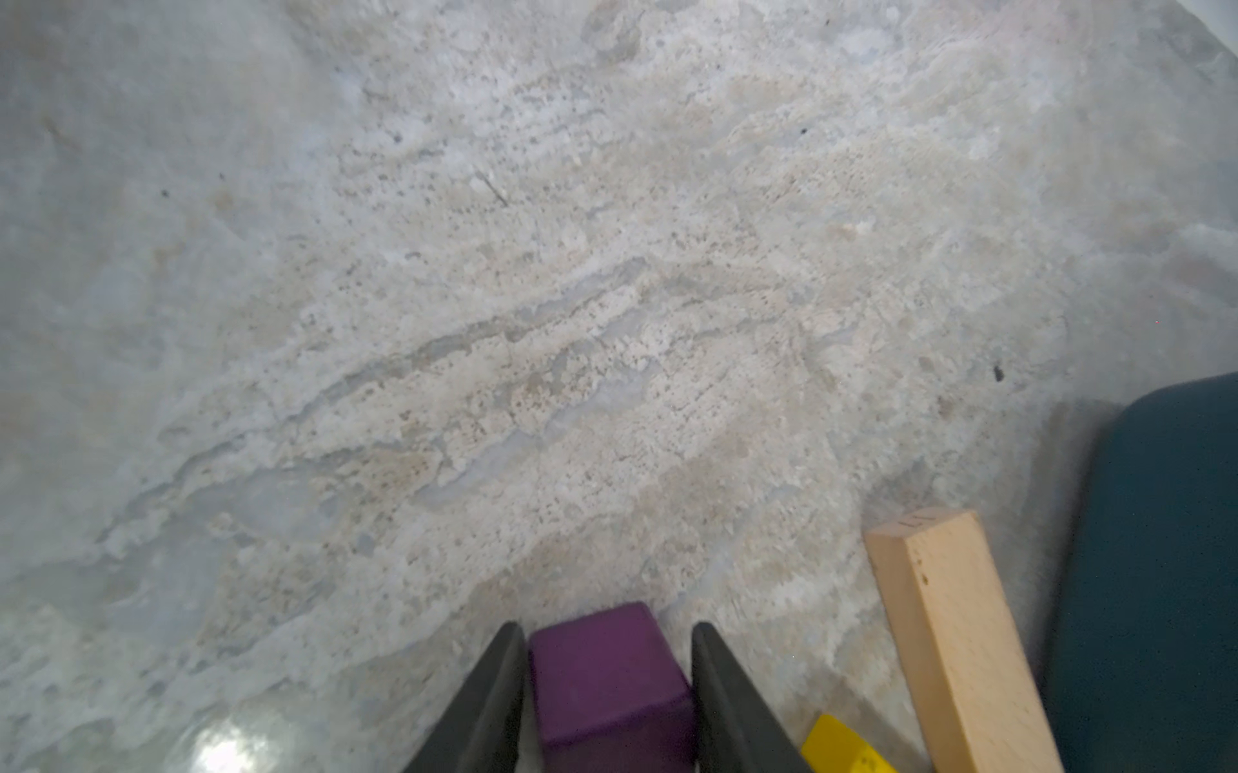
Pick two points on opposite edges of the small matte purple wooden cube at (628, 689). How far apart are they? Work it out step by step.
Real size ≈ 2.8 cm
Endpoints: (533, 699), (689, 684)
Size in the image = √((689 − 533)² + (699 − 684)²) = 157 px
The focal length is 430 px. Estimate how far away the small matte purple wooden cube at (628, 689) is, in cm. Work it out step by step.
Distance = focal length × real size / size in the image = 430 × 2.8 / 157 = 7.7 cm
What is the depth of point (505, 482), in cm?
10.3
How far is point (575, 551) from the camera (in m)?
0.104
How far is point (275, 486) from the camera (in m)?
0.093
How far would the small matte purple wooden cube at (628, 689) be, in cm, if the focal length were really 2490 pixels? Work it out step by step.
Distance = focal length × real size / size in the image = 2490 × 2.8 / 157 = 44.4 cm
